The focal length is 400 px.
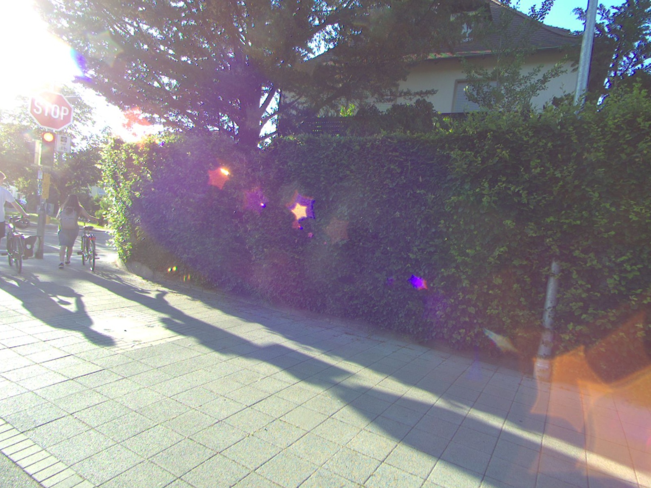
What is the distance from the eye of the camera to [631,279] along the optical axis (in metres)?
4.19

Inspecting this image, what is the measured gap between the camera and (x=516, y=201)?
472 centimetres

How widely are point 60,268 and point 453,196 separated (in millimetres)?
8392

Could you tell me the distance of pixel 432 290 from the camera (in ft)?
17.9

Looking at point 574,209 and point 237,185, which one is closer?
point 574,209

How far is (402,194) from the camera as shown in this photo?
18.3 feet

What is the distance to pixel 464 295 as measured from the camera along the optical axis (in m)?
5.20

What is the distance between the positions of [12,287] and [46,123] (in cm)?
513

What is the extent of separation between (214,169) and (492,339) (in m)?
5.31

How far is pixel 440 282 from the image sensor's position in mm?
5285

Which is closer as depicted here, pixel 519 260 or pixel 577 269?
pixel 577 269

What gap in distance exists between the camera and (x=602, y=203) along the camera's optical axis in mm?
4306

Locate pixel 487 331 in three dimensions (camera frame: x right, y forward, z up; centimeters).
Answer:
(205, 498, -106)

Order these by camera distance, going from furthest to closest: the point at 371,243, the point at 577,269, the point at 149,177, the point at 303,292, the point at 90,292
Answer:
the point at 149,177, the point at 90,292, the point at 303,292, the point at 371,243, the point at 577,269

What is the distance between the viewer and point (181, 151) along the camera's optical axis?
7755 mm

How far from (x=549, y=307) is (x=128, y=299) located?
6.25 m

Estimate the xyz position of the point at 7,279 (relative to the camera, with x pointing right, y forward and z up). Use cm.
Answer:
(-575, 748, -62)

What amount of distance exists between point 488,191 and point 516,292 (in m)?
1.26

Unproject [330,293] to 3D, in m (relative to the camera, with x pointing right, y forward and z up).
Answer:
(0.09, 6.34, -0.75)

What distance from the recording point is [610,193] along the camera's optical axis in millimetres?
4335

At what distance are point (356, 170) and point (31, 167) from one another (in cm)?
3285

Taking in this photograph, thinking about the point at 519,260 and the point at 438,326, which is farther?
the point at 438,326

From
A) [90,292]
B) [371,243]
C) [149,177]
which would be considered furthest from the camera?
[149,177]
